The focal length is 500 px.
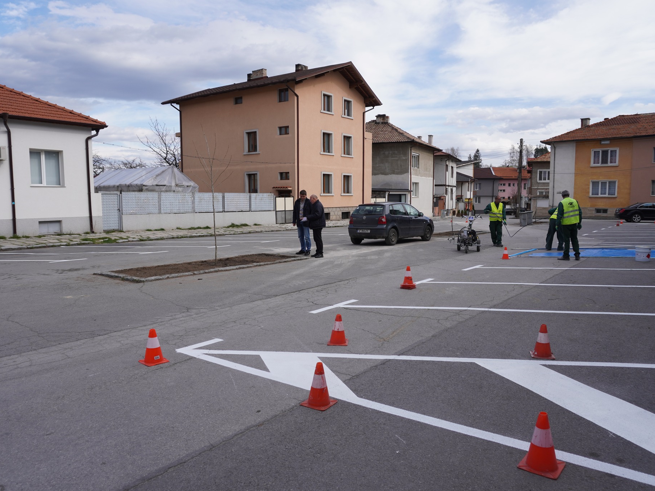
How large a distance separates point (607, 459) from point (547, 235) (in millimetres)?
14451

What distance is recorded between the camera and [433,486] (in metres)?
2.92

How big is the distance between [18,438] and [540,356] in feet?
15.5

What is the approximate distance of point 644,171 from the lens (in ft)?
138

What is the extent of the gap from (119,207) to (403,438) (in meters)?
21.5

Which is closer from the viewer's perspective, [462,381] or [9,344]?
[462,381]

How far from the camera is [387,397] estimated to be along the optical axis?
4.23 metres

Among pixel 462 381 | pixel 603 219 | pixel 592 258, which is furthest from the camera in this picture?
pixel 603 219

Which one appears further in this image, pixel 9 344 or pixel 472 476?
pixel 9 344

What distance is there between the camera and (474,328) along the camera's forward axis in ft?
21.3

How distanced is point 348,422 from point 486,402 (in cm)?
120

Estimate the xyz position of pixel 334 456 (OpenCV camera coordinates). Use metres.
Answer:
(0.05, 1.38, 3.27)

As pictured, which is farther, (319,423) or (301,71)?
(301,71)

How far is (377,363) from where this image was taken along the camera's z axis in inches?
201

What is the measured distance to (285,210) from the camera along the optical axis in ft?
103

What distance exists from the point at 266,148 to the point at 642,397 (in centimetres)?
3060

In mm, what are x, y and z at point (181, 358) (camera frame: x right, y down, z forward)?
(-1540, 1199, 5290)

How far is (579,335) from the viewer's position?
6.16 m

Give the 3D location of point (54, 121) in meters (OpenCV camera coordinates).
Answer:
(-10.48, -4.77, 19.25)

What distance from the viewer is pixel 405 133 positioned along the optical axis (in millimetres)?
47317

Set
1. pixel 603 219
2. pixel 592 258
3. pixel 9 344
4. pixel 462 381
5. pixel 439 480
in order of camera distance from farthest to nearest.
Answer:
pixel 603 219 → pixel 592 258 → pixel 9 344 → pixel 462 381 → pixel 439 480

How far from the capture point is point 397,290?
363 inches

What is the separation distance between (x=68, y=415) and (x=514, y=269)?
10.4 metres
